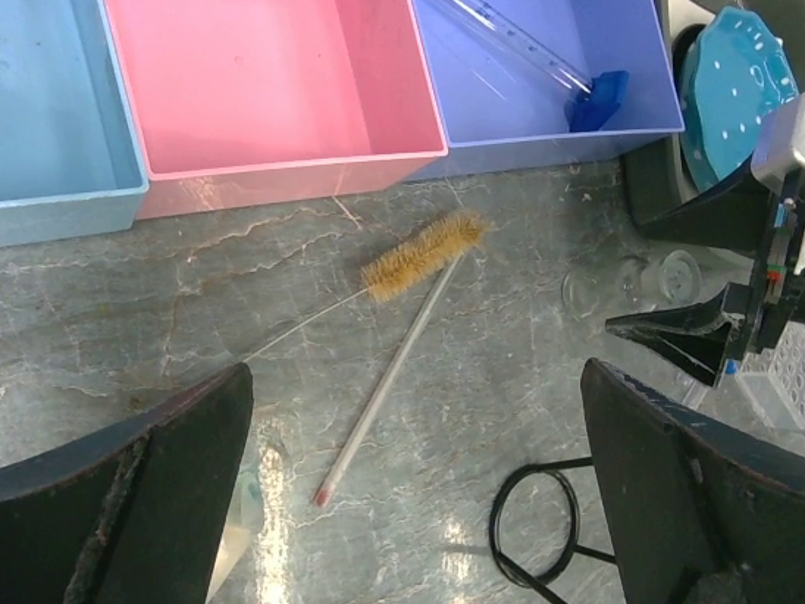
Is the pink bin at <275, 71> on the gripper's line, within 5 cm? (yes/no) No.
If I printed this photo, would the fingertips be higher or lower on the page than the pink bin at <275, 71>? Lower.
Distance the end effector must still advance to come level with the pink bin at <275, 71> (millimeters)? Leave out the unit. 233
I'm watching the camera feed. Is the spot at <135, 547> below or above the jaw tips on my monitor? Below.
